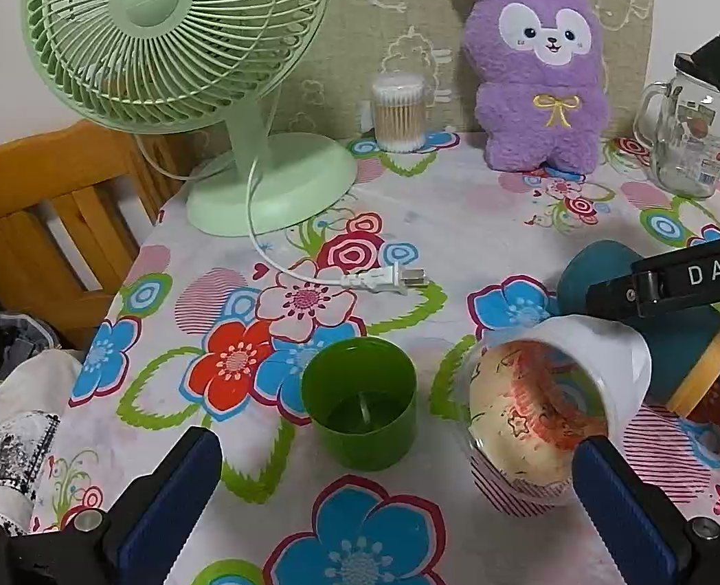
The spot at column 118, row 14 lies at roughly 17.5 cm from the camera.
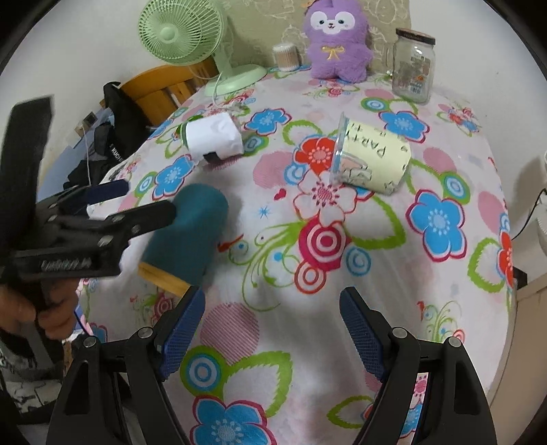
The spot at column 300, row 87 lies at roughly 34.2 cm from the camera.
